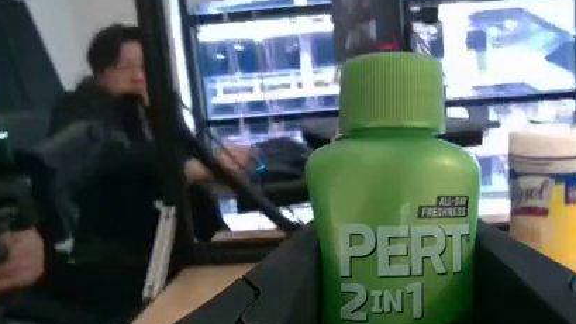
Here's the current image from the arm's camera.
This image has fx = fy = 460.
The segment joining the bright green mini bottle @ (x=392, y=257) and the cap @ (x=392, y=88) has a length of 3.3 centimeters.
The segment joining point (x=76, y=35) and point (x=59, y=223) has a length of 304.3 centimeters.
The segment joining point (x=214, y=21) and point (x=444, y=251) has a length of 367.6 centimeters.
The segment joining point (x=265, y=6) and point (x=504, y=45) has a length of 188.0 centimeters.
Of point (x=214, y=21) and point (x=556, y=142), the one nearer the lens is point (x=556, y=142).
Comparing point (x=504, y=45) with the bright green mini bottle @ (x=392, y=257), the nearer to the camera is the bright green mini bottle @ (x=392, y=257).
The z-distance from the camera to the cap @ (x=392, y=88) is 9.0 centimeters.
